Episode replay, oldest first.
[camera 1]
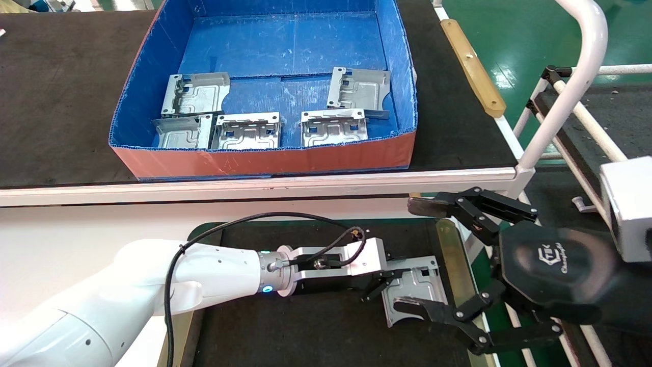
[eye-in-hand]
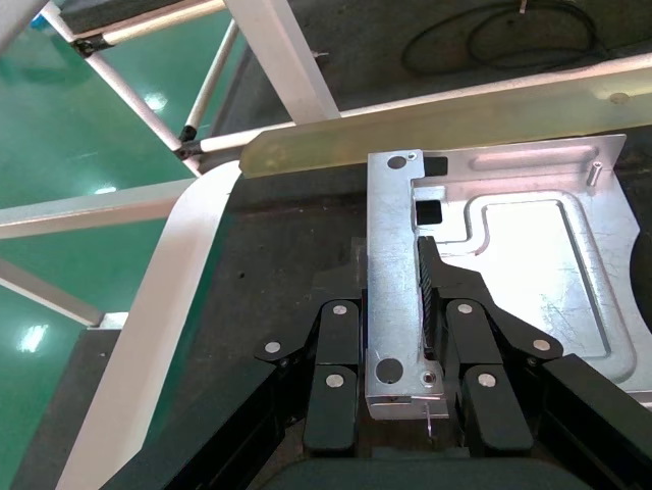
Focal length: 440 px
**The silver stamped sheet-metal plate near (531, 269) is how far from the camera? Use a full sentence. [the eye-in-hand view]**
Along the camera's viewing axis, the silver stamped sheet-metal plate near (531, 269) is 18.5 centimetres out.

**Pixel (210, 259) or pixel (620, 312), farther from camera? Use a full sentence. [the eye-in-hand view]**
Of pixel (210, 259) and pixel (620, 312), the more remote from the camera is pixel (210, 259).

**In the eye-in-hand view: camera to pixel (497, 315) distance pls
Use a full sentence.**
The camera's distance to pixel (497, 315) comes out to 11.4 centimetres.

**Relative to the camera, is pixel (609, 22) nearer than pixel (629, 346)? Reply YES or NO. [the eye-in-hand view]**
NO

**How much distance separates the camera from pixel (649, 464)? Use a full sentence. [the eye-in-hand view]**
Seen from the camera, pixel (649, 464) lies at a depth of 7.1 centimetres.

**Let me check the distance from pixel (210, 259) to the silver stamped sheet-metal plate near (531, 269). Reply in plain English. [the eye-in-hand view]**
Straight-line distance, pixel (210, 259) to the silver stamped sheet-metal plate near (531, 269): 17.4 centimetres.

